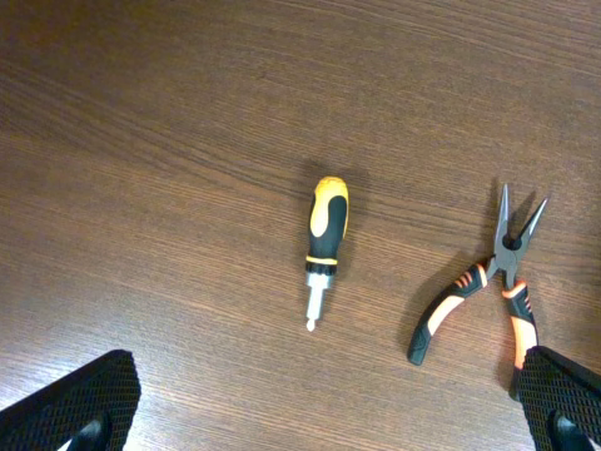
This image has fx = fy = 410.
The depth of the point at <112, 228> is 35.8cm.
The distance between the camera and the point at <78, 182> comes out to 36.6cm.
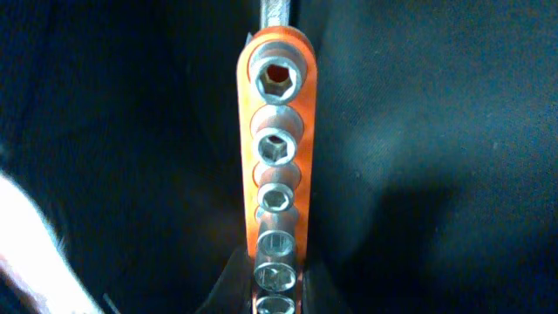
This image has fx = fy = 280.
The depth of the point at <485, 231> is 12.4cm.
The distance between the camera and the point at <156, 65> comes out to 12.0cm.
